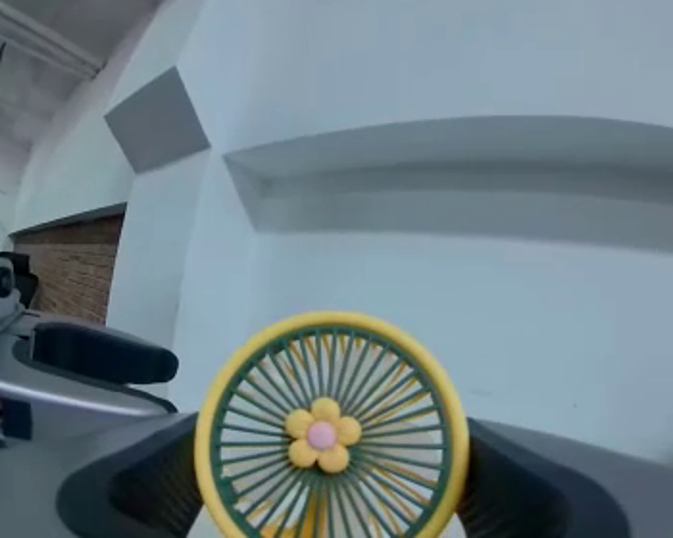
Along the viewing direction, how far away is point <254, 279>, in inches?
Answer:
Depth: 28.8 inches.
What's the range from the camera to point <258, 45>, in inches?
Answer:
Its depth is about 26.5 inches.
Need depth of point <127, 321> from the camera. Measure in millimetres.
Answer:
Point <127, 321> sits about 670 millimetres away.
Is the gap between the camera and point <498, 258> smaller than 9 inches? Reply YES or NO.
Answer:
NO.
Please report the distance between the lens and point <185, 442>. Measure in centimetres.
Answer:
Its depth is about 6.7 centimetres.
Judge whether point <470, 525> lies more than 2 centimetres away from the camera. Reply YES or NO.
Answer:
YES.
